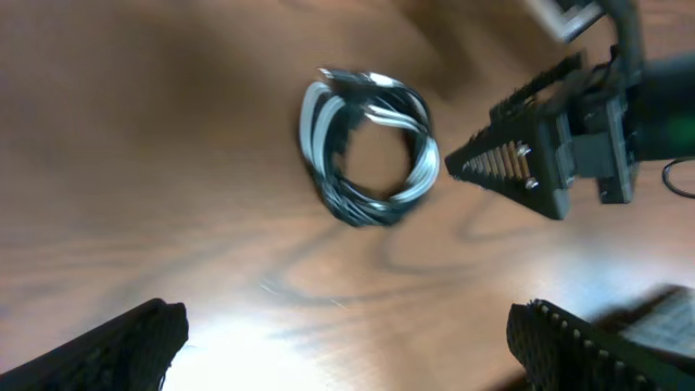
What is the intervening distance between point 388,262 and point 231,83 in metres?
0.197

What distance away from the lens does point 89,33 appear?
0.240 m

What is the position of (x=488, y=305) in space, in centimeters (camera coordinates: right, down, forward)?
(13.7, 11.0, 35.0)

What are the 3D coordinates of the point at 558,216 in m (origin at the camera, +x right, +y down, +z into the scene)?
(0.116, 0.012, 0.195)

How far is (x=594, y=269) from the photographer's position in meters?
0.421

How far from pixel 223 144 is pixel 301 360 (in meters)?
0.176

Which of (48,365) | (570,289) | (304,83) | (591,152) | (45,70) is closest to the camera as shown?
(48,365)

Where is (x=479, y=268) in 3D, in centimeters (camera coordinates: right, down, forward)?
(12.9, 7.3, 35.1)

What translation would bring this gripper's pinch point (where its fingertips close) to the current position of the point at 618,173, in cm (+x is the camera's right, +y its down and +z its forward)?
(13.7, -4.5, 8.2)

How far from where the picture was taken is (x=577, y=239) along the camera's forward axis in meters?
0.414

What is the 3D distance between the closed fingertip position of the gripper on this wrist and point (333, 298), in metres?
0.200

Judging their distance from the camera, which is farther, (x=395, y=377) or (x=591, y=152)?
(x=395, y=377)

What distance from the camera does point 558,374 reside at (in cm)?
8.1

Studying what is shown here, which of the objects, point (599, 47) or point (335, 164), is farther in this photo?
point (599, 47)

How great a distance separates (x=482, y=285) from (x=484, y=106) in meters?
0.188

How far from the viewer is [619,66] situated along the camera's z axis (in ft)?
0.613

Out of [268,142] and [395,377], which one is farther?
[395,377]

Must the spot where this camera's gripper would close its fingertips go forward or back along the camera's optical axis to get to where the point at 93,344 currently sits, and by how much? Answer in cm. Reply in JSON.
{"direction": "back", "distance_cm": 2.7}

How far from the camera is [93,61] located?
9.44 inches

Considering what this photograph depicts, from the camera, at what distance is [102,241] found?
23.0 centimetres

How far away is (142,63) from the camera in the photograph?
25.2cm

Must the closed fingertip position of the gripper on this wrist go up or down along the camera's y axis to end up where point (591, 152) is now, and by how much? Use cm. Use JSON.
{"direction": "up", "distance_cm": 5.6}

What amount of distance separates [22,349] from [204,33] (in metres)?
0.241

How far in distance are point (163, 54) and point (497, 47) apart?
344 millimetres

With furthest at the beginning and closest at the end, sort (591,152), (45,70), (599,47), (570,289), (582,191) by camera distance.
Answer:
(599,47), (582,191), (570,289), (45,70), (591,152)

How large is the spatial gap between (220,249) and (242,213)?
0.100 feet

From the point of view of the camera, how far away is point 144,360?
0.273 ft
